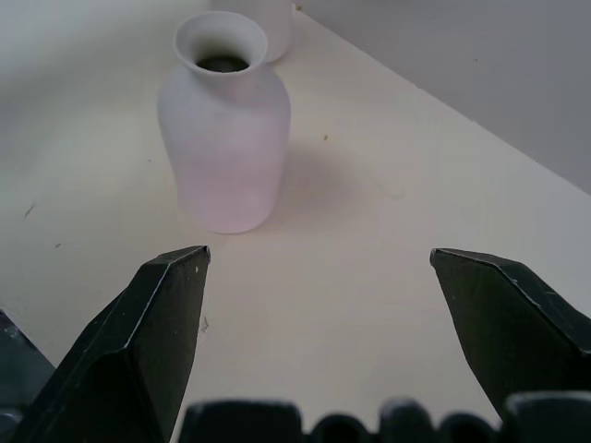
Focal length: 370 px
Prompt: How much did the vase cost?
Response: The photo doesn't show what the vase cost, so I can't tell.

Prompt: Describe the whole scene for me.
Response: A pale vase with a pinkish tint stands on a light-coloured surface, with part of another whitish object just behind it. Two dark gripper fingers reach in from the lower left and lower right, with nothing held between them. A plain grey area fills the upper right, and a few small specks and marks dot the surface.

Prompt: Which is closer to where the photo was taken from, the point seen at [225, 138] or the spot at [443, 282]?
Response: The spot at [443, 282] is closer.

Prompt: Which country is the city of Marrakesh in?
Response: Marrakesh is in Morocco.

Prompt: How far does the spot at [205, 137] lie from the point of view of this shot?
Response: Close to 192 mm.

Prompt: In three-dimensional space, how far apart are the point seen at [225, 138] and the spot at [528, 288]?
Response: Roughly 157 mm.

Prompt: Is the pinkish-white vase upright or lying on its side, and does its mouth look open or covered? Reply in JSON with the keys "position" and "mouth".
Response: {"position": "upright", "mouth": "open"}

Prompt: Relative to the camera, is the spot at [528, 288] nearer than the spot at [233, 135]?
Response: yes

